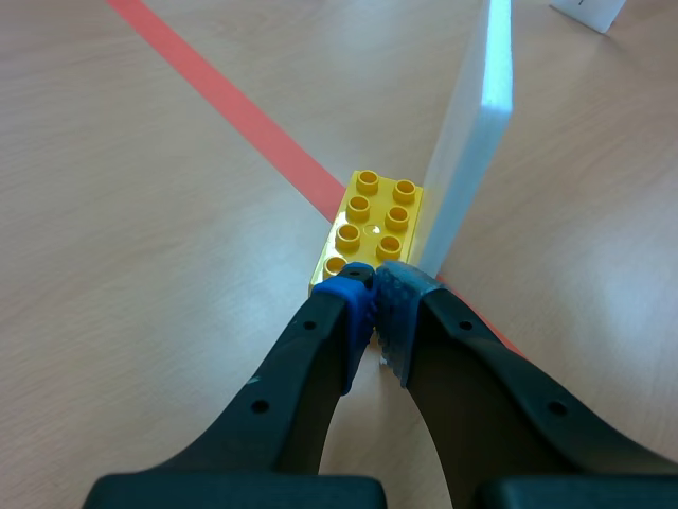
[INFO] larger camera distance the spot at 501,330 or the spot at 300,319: The spot at 501,330.
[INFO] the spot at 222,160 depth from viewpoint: 8 in.
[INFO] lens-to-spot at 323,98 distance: 9 in.
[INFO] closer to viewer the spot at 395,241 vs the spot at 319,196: The spot at 395,241.
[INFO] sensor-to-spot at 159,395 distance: 5 in.
